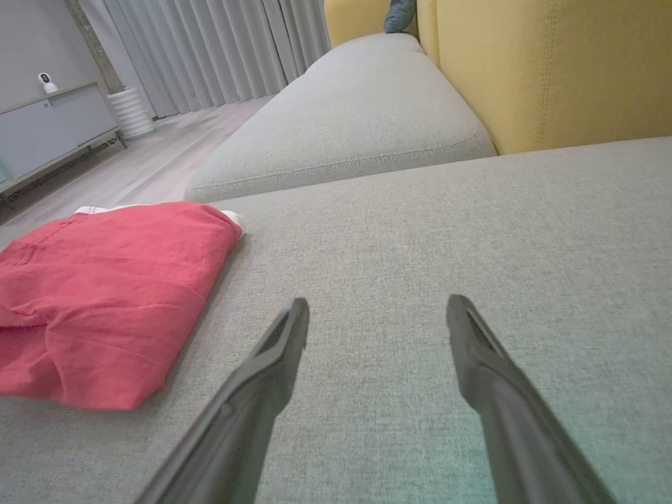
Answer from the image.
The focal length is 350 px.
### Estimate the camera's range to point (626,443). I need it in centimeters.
11.0 cm

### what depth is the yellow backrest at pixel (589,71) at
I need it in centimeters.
39.5 cm

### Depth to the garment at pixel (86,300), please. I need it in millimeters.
193 mm

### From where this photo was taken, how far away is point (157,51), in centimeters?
360.6 cm

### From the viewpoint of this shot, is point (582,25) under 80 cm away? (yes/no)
yes

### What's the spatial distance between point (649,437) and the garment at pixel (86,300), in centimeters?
26.6 cm

